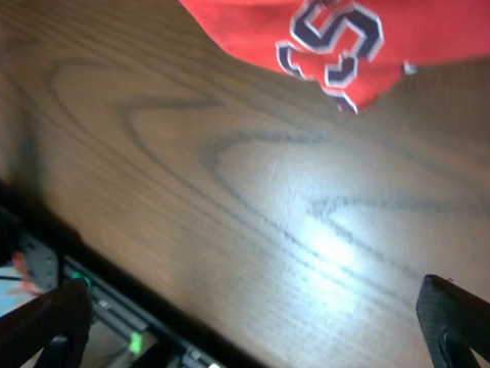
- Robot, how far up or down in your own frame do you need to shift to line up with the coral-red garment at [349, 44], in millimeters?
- 65mm up
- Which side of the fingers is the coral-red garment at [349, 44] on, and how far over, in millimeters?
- 48mm to the right
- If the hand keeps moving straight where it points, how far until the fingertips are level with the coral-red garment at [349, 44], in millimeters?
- approx. 107mm
